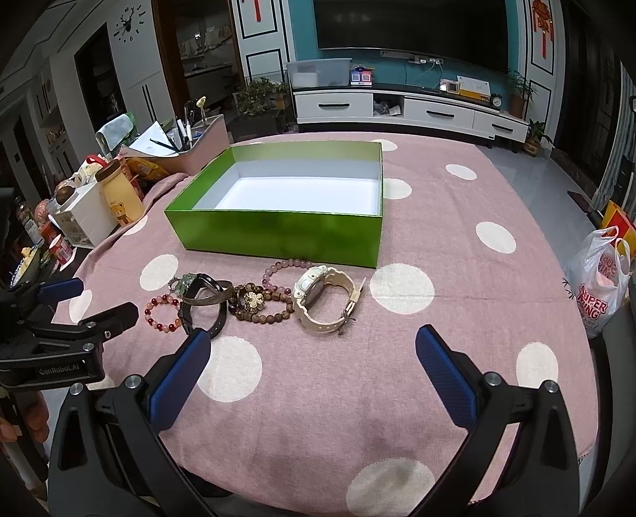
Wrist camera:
### Is the yellow bottle @ column 127, row 207's pixel column index in the image lower than the cream watch @ column 308, row 288's?
yes

### If the two were slid sideways, each keeping its distance from the camera, until they overlapped in the picture, which of the cream watch @ column 308, row 288 or the yellow bottle @ column 127, row 207 would be on top?
the cream watch

### Would the box @ column 277, row 200 overhang the gripper less than the cream watch @ column 308, row 288 does?
no

### To bring the camera into contact with one of the cream watch @ column 308, row 288 or the yellow bottle @ column 127, row 207, which needs less travel?
the cream watch

### With pixel x growing to the right, is the x of the yellow bottle @ column 127, row 207 minus the x of the cream watch @ column 308, row 288 negative or positive?
negative

